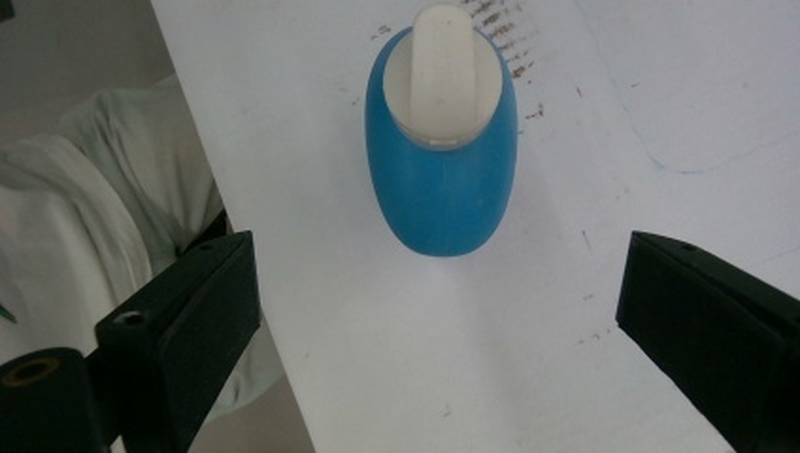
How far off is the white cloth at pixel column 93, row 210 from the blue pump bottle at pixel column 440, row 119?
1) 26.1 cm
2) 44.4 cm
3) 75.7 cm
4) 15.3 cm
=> 2
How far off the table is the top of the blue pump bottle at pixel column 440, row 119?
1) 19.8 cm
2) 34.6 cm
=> 1
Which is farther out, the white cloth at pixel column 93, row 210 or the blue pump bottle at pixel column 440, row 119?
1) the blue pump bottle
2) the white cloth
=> 2
